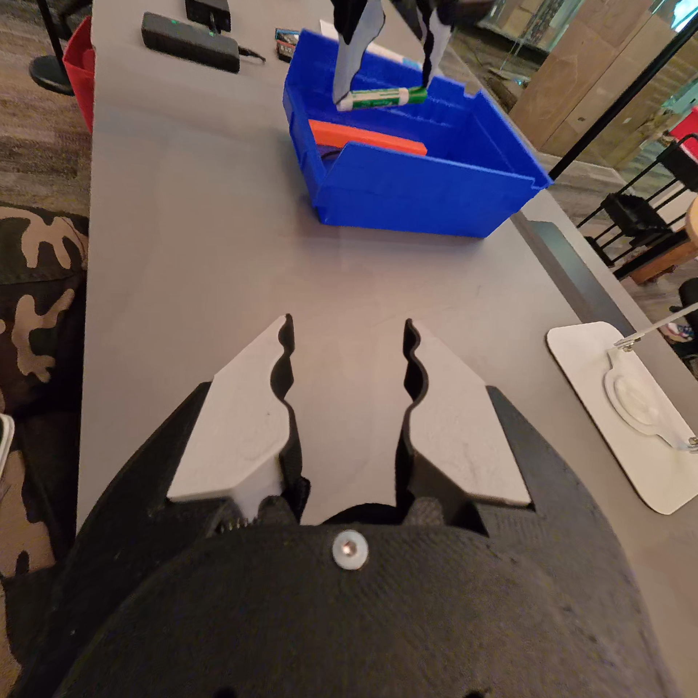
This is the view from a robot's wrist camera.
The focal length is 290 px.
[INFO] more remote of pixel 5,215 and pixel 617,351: pixel 617,351
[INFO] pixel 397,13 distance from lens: 91.2cm
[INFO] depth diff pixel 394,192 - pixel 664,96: -227.4cm
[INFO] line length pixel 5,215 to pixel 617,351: 69.6cm
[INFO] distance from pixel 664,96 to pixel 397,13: 335.0cm
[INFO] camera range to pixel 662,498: 31.4cm
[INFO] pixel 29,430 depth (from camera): 22.0cm
